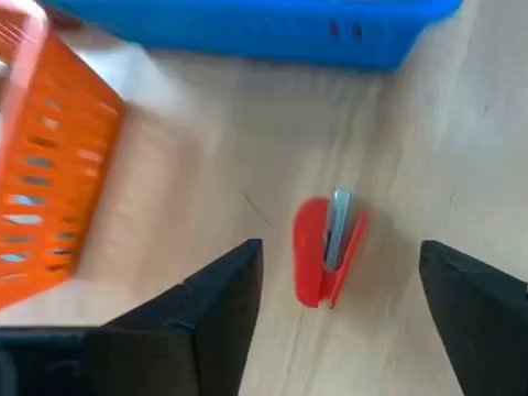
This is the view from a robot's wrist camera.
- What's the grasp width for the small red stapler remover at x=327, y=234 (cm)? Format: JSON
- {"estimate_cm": 2.5}
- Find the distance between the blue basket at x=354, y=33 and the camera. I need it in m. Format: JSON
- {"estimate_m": 0.106}
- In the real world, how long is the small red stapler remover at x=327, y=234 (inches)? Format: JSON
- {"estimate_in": 1.9}
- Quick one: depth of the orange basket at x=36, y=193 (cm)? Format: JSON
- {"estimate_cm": 12.8}
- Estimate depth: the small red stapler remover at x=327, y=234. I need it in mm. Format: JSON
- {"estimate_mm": 141}
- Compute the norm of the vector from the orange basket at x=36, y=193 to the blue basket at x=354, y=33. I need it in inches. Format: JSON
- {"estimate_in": 4.9}
